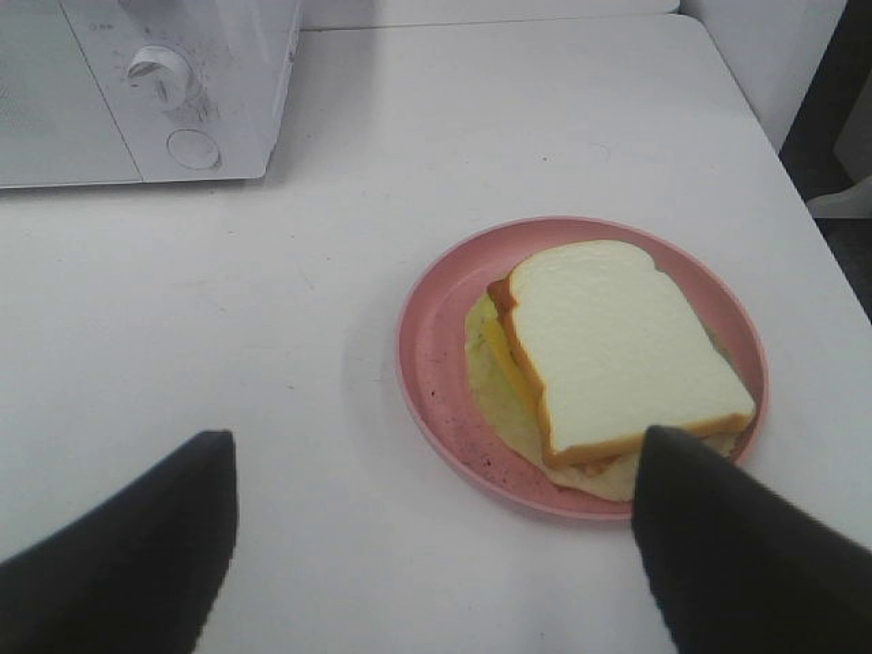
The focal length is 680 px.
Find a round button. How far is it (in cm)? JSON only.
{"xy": [192, 149], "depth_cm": 49.7}
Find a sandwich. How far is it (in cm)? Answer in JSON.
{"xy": [592, 350], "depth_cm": 36.3}
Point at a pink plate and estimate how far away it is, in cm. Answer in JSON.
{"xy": [431, 360], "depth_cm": 41.5}
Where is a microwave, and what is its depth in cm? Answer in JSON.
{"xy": [126, 91], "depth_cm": 46.0}
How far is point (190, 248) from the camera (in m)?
0.496
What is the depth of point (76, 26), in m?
0.424
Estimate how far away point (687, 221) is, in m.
0.499
